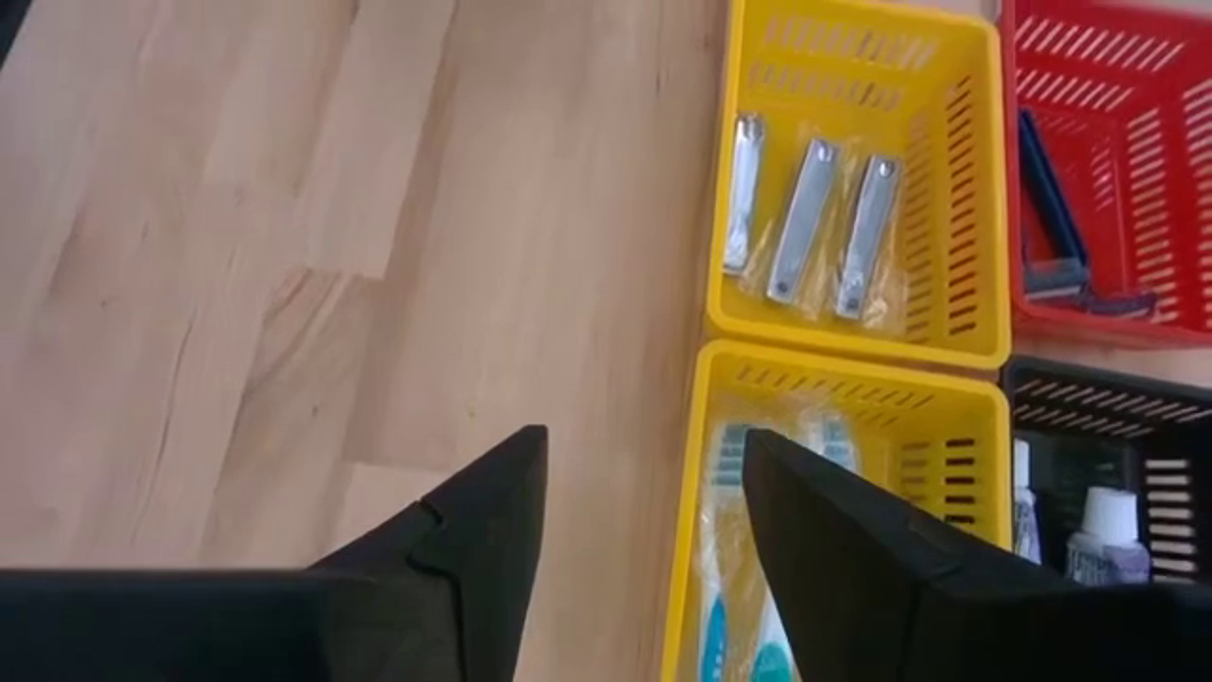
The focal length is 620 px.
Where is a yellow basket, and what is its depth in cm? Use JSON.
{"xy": [881, 72], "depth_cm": 28.2}
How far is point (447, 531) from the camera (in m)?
0.07
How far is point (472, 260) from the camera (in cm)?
27.7
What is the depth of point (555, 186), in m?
0.29
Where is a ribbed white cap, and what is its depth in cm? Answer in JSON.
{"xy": [1108, 520], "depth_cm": 24.3}
